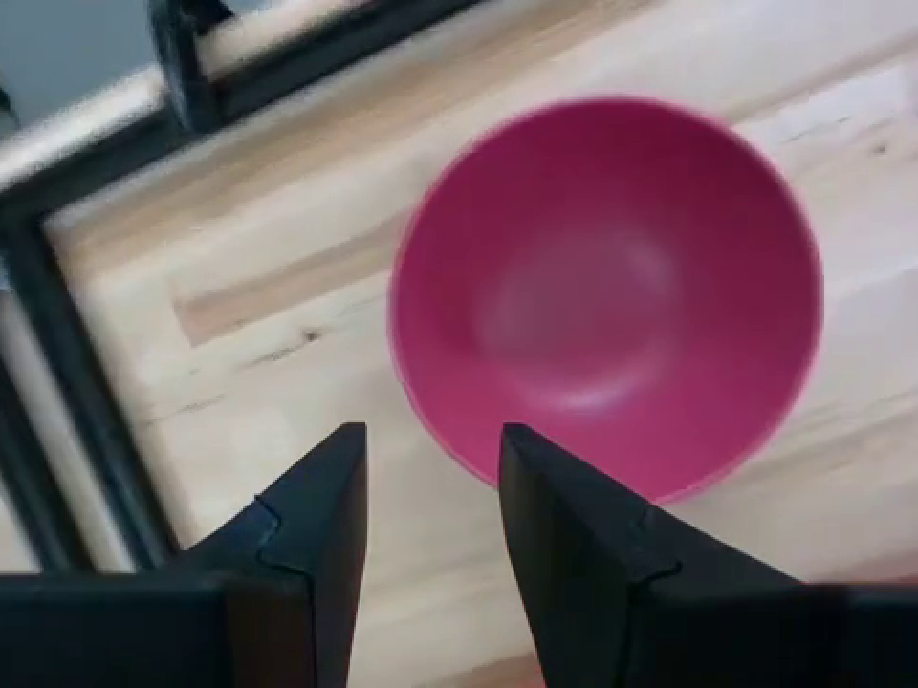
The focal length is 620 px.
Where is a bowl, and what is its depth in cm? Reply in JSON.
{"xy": [607, 283], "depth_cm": 27.8}
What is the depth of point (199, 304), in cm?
32.9
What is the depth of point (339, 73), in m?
0.298
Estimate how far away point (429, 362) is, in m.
0.254
